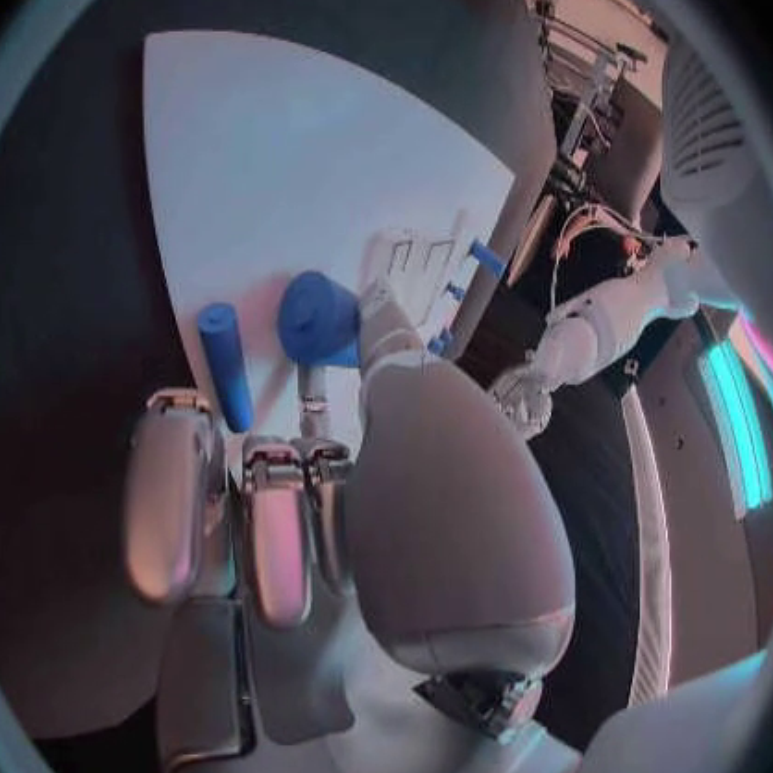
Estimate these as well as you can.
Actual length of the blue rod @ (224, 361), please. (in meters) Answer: 0.047 meters.
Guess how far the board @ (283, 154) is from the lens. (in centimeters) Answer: 6.7 centimeters.
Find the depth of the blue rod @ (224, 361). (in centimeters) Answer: 8.0 centimeters.
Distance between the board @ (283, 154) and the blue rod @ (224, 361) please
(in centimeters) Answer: 6.4 centimeters.
